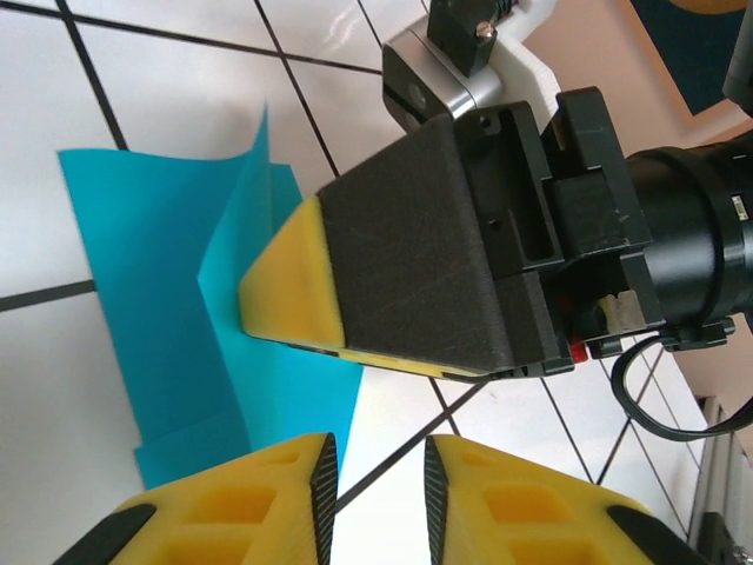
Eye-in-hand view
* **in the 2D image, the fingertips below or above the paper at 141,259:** below
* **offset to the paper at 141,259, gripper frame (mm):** left 78, up 12 and forward 71
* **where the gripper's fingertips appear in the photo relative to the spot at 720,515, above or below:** above
